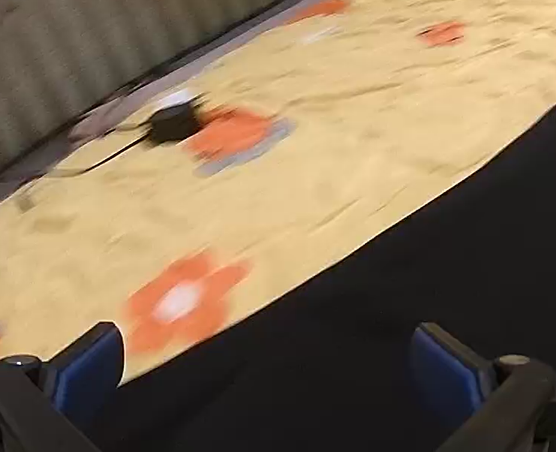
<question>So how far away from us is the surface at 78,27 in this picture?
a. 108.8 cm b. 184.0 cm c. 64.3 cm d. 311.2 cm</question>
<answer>a</answer>
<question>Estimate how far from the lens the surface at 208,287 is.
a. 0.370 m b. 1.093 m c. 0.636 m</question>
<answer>a</answer>
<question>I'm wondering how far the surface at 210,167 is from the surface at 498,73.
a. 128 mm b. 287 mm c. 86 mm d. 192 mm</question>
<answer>b</answer>
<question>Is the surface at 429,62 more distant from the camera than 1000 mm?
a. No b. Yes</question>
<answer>a</answer>
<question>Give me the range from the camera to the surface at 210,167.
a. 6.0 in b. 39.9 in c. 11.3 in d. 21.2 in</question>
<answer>d</answer>
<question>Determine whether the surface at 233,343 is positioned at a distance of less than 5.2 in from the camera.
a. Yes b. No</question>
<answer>b</answer>
